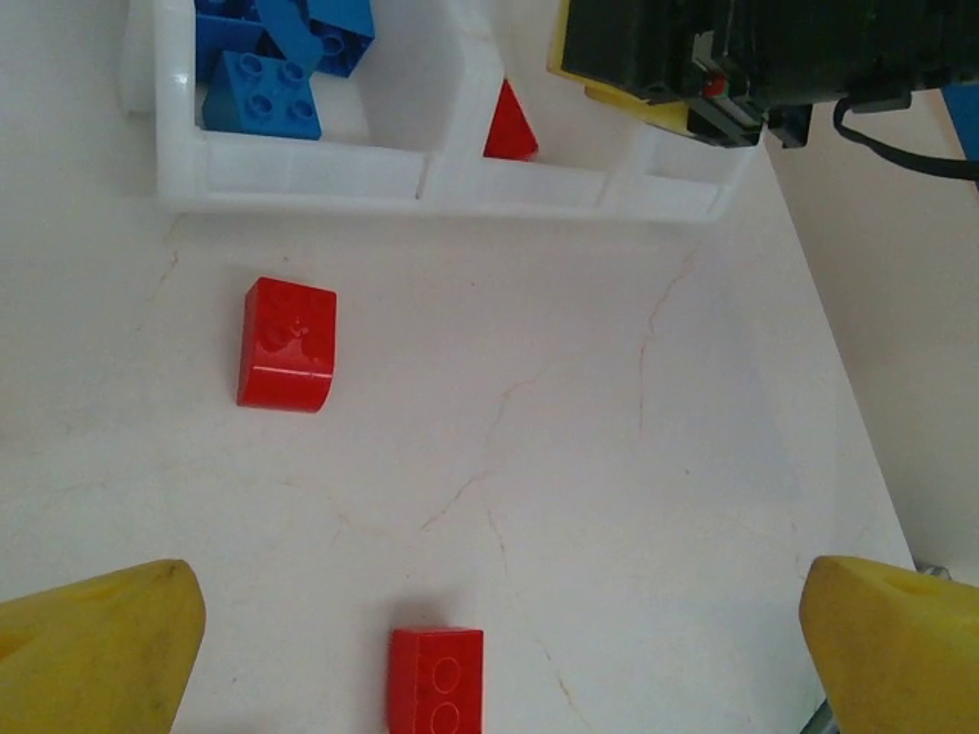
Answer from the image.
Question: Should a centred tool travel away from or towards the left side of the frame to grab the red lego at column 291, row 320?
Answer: towards

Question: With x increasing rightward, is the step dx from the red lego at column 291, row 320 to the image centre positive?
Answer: yes

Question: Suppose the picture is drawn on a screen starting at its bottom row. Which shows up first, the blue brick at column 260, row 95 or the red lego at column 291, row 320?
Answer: the red lego

